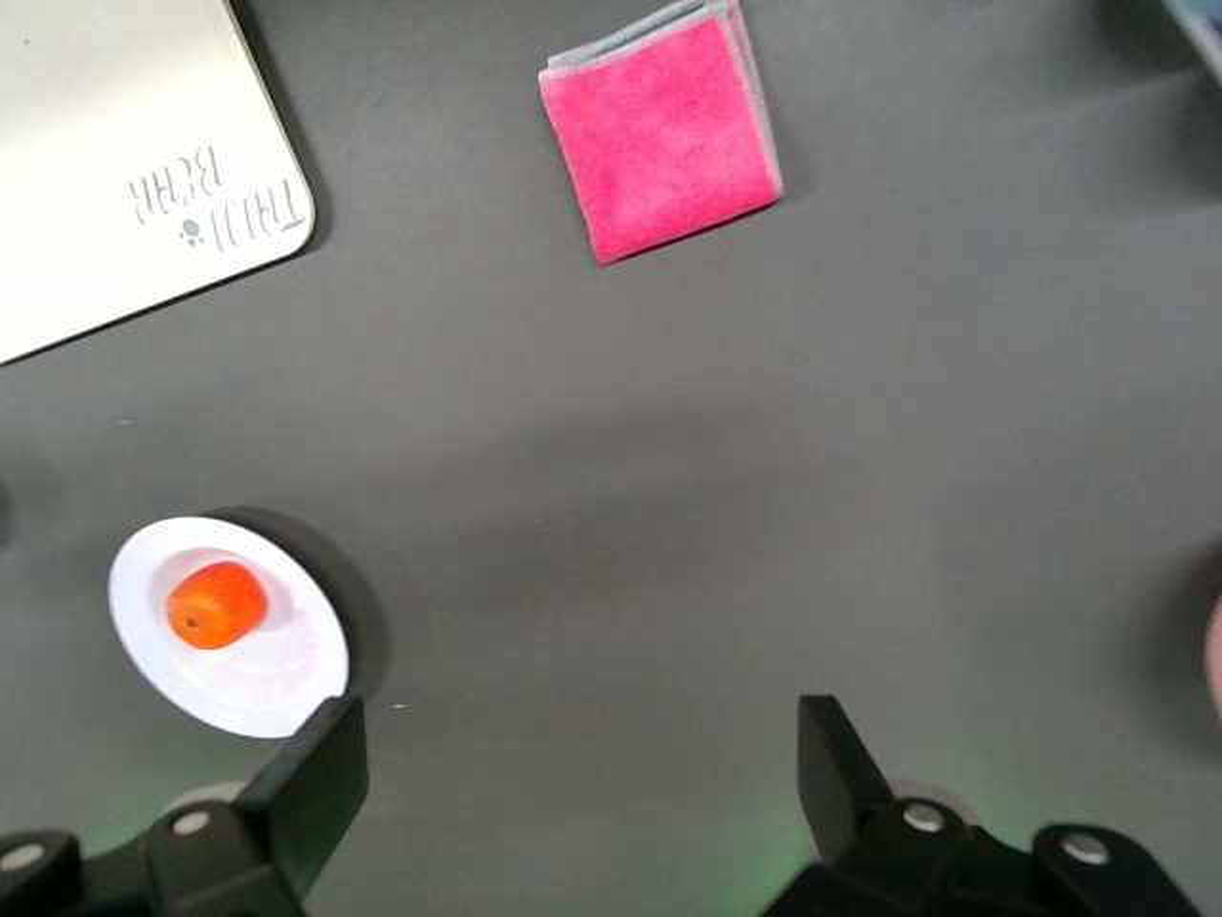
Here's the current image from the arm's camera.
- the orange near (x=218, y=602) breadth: 7 cm
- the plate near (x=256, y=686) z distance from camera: 66 cm
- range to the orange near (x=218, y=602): 59 cm
